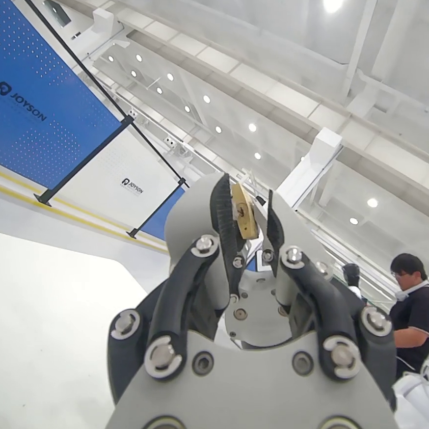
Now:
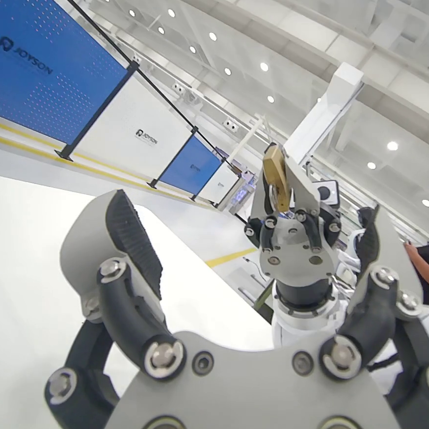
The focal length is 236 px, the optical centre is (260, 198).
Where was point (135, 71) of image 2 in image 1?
[129, 124]
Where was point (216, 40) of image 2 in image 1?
[209, 102]
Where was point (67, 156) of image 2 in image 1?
[46, 201]
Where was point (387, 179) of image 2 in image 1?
[369, 234]
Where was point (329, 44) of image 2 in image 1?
[310, 111]
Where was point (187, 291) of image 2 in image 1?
hidden
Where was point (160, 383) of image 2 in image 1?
on the gripper
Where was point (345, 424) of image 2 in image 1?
on the gripper
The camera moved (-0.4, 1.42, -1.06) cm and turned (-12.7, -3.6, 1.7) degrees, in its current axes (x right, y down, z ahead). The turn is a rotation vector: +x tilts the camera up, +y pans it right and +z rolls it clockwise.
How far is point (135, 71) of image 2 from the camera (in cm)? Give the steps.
Same point in image 1: (129, 124)
Lens distortion: small
With the camera's turn undone = (129, 124) rotated by (12.7, 3.6, -1.7) degrees = (133, 69)
Shift in x = 133 - 135 = -2 px, too small to triangulate
Depth by eye ~ 229.8 cm
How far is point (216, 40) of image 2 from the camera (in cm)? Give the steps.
Same point in image 1: (209, 102)
Lens distortion: too large to triangulate
Depth by eye ~ 644.0 cm
